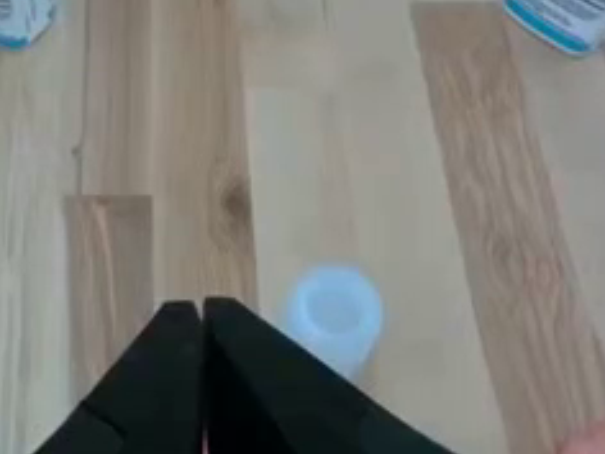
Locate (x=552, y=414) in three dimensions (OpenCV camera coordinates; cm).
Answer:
(9.2, 7.1, 34.7)

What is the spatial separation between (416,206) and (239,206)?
77 millimetres

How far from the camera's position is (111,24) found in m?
0.404

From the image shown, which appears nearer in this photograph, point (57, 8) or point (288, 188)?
point (288, 188)

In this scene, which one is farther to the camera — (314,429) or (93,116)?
(93,116)

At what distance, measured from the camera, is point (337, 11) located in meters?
0.431

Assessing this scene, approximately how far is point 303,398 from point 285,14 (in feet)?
1.207

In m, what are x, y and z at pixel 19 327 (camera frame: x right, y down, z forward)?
(-0.114, 0.041, 0.323)

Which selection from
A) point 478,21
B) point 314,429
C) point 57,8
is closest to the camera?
point 314,429

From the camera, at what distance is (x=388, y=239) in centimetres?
37.2

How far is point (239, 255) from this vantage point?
35.6cm

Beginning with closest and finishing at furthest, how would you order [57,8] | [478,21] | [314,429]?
[314,429]
[57,8]
[478,21]

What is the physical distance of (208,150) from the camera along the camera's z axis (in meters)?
0.378

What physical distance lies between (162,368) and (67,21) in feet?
1.163

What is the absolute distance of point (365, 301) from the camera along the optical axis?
292 millimetres

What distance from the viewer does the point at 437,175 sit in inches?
15.40

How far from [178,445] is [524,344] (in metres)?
0.308

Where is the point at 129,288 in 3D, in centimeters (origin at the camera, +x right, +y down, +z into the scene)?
(-7.2, 2.6, 34.0)

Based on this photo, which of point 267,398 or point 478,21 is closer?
point 267,398

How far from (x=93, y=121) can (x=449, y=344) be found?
0.595 feet

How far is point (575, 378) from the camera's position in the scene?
1.167 ft

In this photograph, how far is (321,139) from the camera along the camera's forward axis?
0.391m

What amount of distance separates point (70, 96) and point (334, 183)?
0.423 feet
